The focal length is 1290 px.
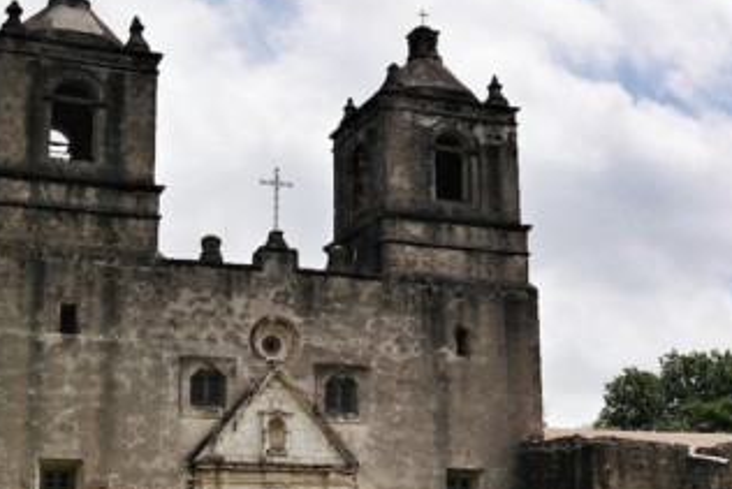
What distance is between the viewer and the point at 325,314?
26.2m

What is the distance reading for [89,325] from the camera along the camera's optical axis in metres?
24.4

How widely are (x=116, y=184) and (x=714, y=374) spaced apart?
35397 mm

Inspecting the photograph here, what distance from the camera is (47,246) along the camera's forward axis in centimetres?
2461

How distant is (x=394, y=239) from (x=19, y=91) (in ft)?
26.1

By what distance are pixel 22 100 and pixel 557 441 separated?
41.1 ft

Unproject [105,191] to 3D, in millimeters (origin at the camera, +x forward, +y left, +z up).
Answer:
(25329, 4976, 1018)

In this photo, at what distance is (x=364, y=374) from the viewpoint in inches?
1029

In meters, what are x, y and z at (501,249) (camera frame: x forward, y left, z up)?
(28.08, -2.97, -0.10)

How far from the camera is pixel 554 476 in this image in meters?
26.0

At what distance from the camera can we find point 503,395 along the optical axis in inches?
1068

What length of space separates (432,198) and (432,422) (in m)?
4.91

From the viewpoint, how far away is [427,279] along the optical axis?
89.5ft

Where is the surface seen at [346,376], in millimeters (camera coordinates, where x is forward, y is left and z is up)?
(26018, 387, -2657)

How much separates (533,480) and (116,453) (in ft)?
27.8

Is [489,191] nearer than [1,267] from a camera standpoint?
No

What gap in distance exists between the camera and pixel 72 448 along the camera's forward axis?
23.6 m

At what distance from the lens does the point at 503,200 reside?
93.6 ft

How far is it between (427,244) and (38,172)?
7990 mm

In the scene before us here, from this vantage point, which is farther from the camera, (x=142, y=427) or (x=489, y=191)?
(x=489, y=191)
